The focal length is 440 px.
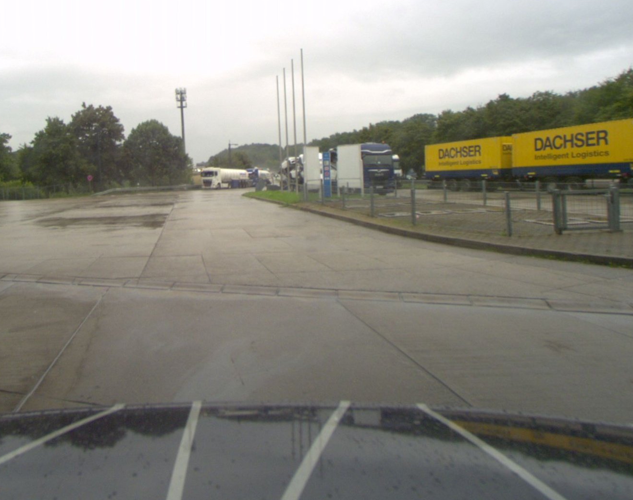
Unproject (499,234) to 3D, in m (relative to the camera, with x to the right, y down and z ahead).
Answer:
(3.54, -0.40, 10.55)

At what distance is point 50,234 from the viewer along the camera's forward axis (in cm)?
1239

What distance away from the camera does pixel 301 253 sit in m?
9.87

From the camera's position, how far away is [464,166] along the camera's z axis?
1474 inches

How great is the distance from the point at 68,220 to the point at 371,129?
7010cm

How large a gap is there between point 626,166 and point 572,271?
73.8 ft

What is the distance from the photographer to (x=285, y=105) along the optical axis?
3312cm

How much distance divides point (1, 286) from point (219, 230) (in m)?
7.58

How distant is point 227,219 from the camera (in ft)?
55.8

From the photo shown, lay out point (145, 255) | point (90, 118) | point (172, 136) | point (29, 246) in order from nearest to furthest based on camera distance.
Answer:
point (145, 255) < point (29, 246) < point (90, 118) < point (172, 136)

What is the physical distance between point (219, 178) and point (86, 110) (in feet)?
75.0

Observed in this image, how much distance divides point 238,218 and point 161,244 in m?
6.85

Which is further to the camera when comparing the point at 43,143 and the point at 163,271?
the point at 43,143

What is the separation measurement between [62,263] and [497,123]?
56.5m

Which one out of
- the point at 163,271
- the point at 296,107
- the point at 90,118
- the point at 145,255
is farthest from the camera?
the point at 90,118

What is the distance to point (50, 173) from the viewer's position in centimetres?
4729

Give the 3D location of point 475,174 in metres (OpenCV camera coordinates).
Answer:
(11.07, -5.85, 36.61)

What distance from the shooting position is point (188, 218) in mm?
17633

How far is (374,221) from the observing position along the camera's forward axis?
14.4 m

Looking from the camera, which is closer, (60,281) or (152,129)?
(60,281)

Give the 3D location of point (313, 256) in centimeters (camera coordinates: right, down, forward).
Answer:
(-18, 13, 948)

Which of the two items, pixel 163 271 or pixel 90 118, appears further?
pixel 90 118

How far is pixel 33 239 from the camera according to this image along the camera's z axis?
11.3 metres
